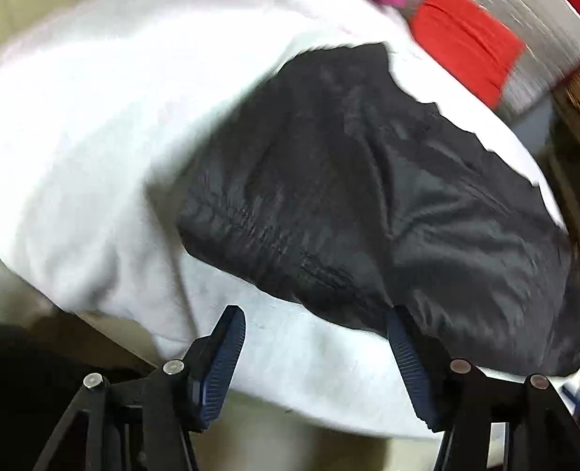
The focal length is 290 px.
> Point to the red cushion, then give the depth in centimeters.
(465, 40), 67.4 cm
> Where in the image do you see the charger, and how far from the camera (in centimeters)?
This image doesn't seem to have a charger in it.
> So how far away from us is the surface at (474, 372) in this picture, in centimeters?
6.5 cm.
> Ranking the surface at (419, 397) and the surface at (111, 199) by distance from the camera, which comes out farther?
The surface at (111, 199).
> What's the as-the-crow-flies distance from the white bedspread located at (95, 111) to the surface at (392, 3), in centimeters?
64.9 cm.
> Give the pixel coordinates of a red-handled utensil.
I can't find the red-handled utensil in this picture.
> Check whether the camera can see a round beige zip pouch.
Nope.
